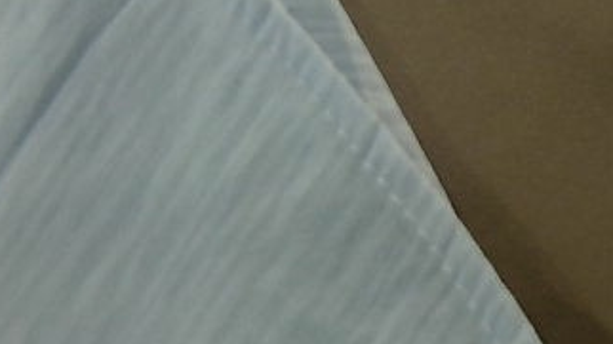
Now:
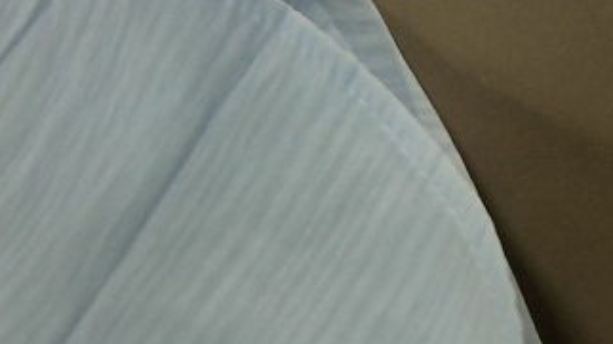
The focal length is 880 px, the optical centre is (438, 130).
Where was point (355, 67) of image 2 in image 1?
[269, 3]
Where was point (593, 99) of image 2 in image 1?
[571, 52]
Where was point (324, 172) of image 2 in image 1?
[226, 131]
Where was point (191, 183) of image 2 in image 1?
[59, 138]
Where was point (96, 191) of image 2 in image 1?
out of view
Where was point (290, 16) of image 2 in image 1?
out of view
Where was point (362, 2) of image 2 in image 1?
out of view
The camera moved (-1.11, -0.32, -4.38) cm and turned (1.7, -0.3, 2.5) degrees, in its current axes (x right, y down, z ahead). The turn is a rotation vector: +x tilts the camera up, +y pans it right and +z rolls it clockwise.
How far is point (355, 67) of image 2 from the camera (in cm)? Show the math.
Match in image 1: (269, 3)
Lens distortion: small
With the camera's turn undone = (269, 3) rotated by (-1.7, 0.3, -2.5) degrees = (270, 37)
Shift in x = 270 − 355 = -85 px
Pixels from centre = 270 − 438 = -168 px
Depth = (focal length × move right − pixels from centre × move ahead) ÷ shift = (880 × (-1.11) − (-168) × (-4.38)) ÷ (-85) = (-976.8 − 735.84) ÷ (-85) = -1712.64 ÷ (-85) = 20.1 cm
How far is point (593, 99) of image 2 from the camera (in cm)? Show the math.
Match in image 1: (571, 52)
Lens distortion: small
With the camera's turn undone = (571, 52) rotated by (-1.7, 0.3, -2.5) degrees = (572, 72)
Shift in y = 72 − 99 = -27 px
Pixels from centre = 72 − 130 = -58 px
Depth = (focal length × move down − pixels from centre × move ahead) ÷ shift = (880 × (-0.32) − (-58) × (-4.38)) ÷ (-27) = (-281.6 − 254.04) ÷ (-27) = -535.64 ÷ (-27) = 19.8 cm
